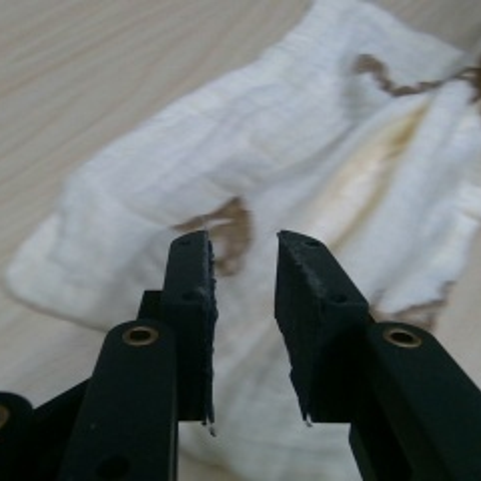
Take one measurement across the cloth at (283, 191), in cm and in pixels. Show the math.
Real size ≈ 16.2 cm
Edges: (157, 115), (449, 290)
Size in pixels = sqrt((449 - 157)^2 + (290 - 115)^2) = 340 px
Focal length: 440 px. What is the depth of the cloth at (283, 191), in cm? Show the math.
Depth = focal length * real size / size in pixels = 440 * 16.2 / 340 = 21.0 cm
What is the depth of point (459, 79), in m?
0.25
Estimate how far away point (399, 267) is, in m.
0.19
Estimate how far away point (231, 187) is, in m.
0.21
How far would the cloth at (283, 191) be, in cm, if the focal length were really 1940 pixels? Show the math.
Depth = focal length * real size / size in pixels = 1940 * 16.2 / 340 = 92.4 cm
